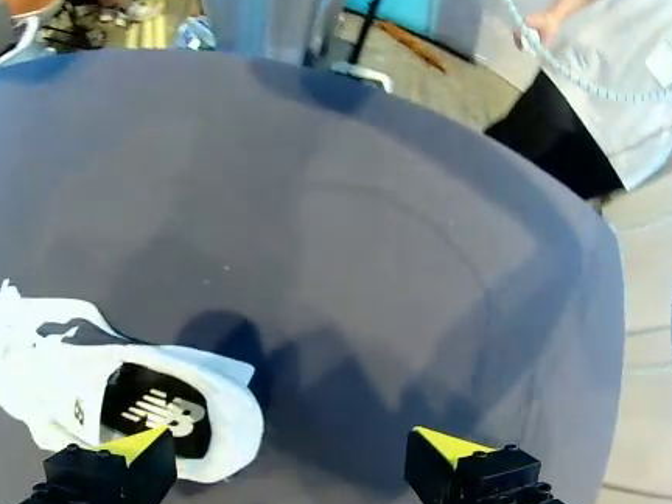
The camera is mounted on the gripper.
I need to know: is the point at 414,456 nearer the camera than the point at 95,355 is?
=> Yep
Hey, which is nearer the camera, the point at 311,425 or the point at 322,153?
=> It looks like the point at 311,425 is nearer.
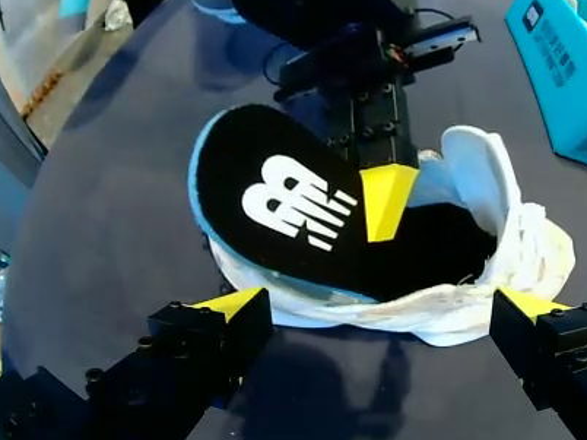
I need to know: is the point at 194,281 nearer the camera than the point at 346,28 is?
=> Nope
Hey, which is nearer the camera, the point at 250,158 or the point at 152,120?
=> It looks like the point at 250,158 is nearer.
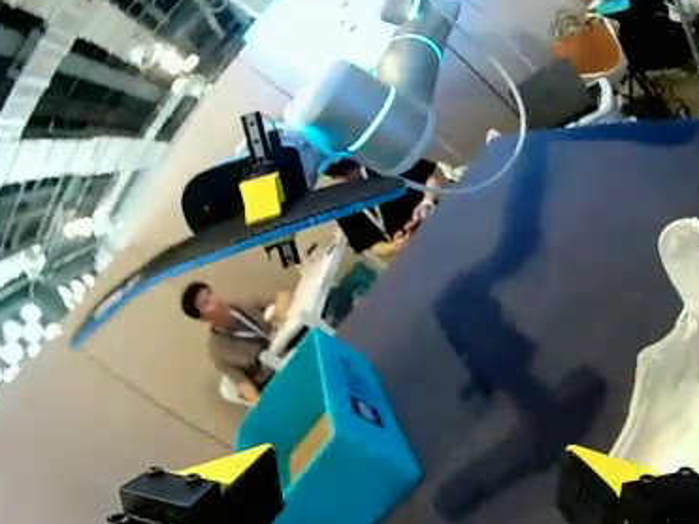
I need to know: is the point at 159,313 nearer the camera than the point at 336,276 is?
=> Nope
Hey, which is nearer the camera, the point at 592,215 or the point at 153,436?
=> It looks like the point at 592,215 is nearer.
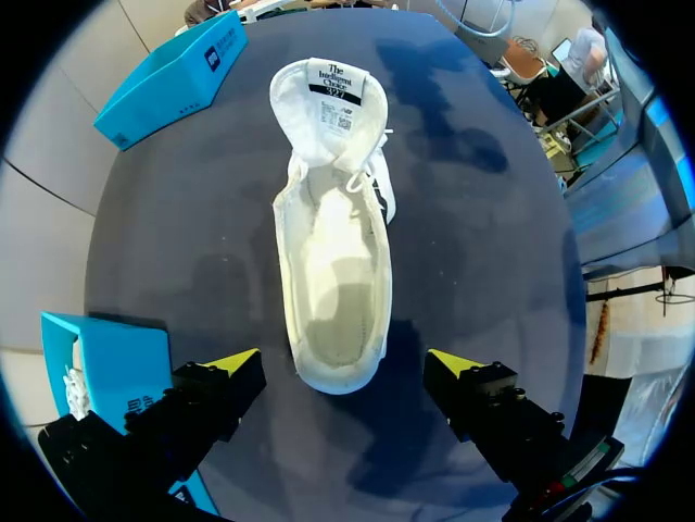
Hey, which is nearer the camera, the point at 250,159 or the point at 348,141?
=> It looks like the point at 348,141 is nearer.
